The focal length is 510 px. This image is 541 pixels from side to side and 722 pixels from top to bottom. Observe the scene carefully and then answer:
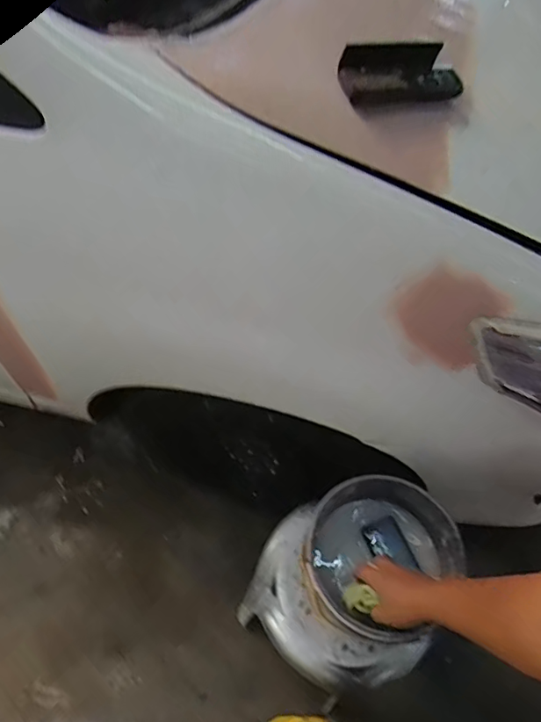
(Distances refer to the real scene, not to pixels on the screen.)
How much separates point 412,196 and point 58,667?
135.1 centimetres

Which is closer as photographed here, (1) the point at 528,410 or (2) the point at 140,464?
(1) the point at 528,410

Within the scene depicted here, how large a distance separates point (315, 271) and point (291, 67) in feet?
0.834

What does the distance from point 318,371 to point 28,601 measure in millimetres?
1081

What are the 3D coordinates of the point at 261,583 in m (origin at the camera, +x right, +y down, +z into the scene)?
(-0.018, 0.440, 1.015)

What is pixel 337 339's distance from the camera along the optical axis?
771 millimetres

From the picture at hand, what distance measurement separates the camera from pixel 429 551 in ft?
2.862

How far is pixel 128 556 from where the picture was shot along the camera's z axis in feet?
4.645

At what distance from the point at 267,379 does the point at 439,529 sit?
0.369 metres

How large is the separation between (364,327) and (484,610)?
0.372m

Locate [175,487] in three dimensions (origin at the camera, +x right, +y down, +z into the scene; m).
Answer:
(-0.270, 0.357, 1.452)

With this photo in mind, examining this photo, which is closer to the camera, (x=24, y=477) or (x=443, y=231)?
(x=443, y=231)

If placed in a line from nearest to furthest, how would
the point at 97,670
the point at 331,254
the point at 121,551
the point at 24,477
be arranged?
the point at 331,254 → the point at 97,670 → the point at 121,551 → the point at 24,477

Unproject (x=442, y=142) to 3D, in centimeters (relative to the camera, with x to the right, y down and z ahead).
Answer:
(22.1, -28.0, 65.9)

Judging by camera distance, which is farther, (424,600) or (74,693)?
(74,693)

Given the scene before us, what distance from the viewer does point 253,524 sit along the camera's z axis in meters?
1.470

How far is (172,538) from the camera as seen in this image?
57.31 inches

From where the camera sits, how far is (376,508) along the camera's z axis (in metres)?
0.891

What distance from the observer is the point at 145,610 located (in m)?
1.360

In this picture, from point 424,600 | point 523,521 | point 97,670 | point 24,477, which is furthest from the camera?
point 24,477

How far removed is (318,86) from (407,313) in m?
0.297

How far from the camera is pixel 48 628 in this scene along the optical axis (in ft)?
4.308

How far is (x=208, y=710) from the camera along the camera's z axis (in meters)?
1.250
